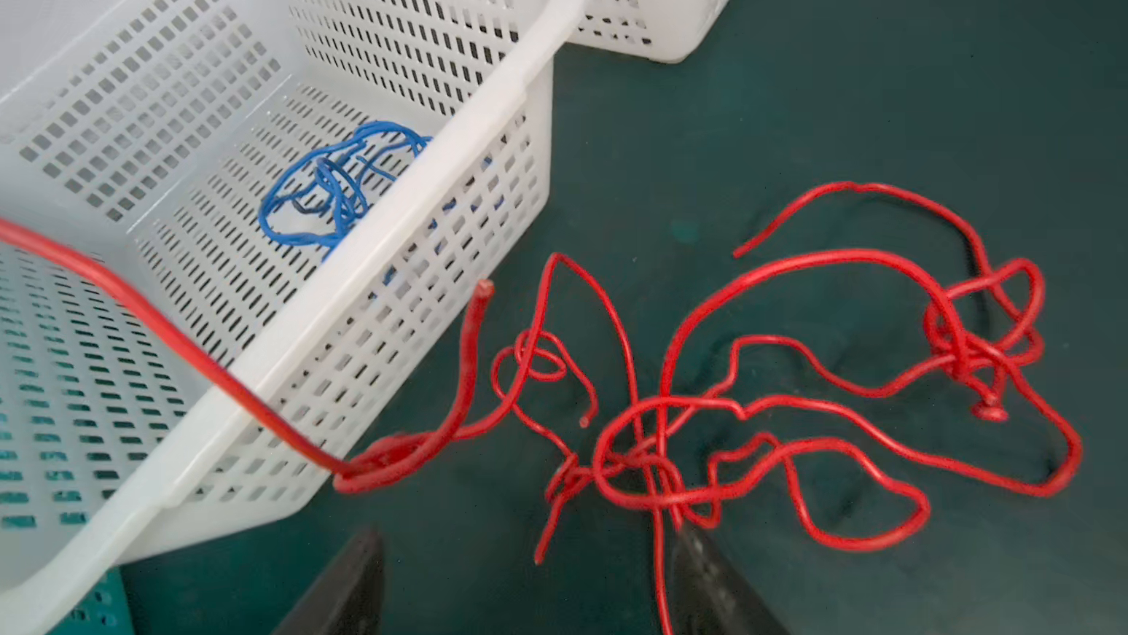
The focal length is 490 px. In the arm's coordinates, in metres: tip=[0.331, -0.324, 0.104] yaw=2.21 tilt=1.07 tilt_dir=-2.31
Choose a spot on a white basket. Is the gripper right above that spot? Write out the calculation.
White basket: at (74, 458)
Where the gripper would land: (611, 581)
Gap right in the picture ≈ -0.180 m
Gap up in the picture ≈ 0.036 m
Picture right, in the arm's axes = (cos(yaw), sin(yaw)) = (cos(2.21), sin(2.21)) = (-0.597, 0.803)
Picture up, in the arm's axes = (-sin(yaw), cos(yaw)) = (-0.803, -0.597)
Move = gap right * picture right + gap up * picture up = -0.180 * (-0.597, 0.803) + 0.036 * (-0.803, -0.597) = (0.079, -0.166) m
Goal = tip + move = (0.331, -0.324) + (0.079, -0.166) = (0.410, -0.490) m
Length of the move = sqrt(0.079^2 + (-0.166)^2) = 0.184 m
Lined up (within 0.02 m)? 0.184 >= 0.02, so no
